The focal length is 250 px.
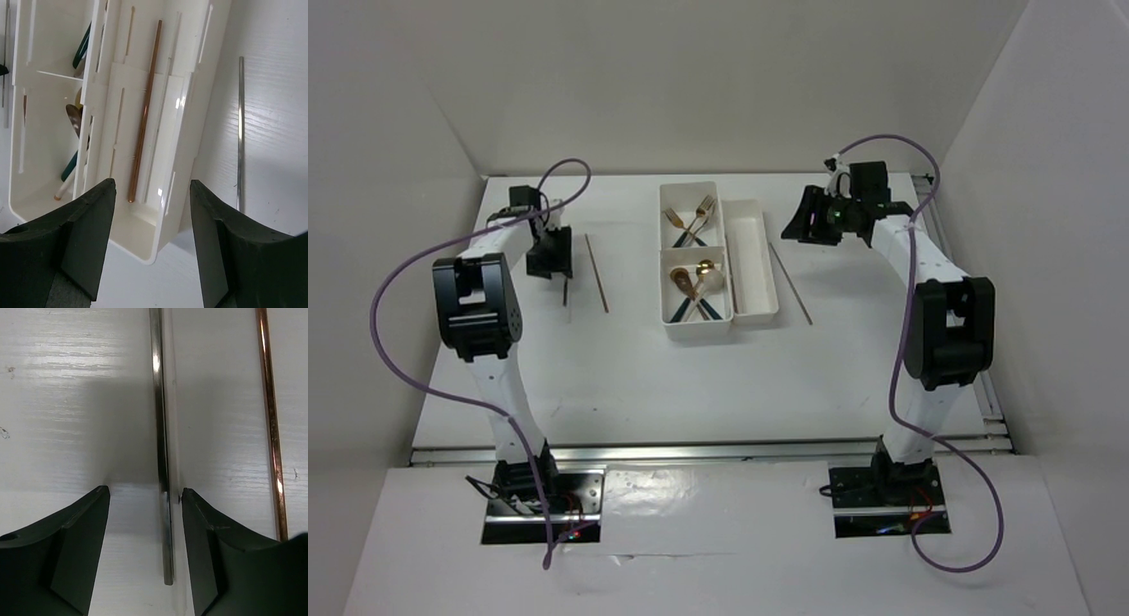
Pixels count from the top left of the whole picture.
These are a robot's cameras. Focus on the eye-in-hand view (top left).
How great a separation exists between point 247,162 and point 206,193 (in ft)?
0.515

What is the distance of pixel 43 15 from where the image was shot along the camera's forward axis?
32.4 cm

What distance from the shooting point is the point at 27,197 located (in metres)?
0.383

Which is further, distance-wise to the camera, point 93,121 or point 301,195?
point 93,121

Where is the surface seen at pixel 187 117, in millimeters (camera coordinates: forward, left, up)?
(235, -32, 34)

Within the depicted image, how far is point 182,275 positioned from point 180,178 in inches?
5.38

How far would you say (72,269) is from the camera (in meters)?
0.080

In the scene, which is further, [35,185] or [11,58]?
[11,58]

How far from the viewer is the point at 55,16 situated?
336 millimetres

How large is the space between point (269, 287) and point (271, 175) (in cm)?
21.6

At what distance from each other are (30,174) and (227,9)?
336mm

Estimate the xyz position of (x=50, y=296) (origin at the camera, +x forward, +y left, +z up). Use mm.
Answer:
(71, 29, -40)

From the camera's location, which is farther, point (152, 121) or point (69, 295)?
point (152, 121)

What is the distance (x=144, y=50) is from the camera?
0.934 ft

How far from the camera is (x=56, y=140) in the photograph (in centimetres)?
39.5

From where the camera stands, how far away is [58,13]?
0.337 meters

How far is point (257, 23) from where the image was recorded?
235mm
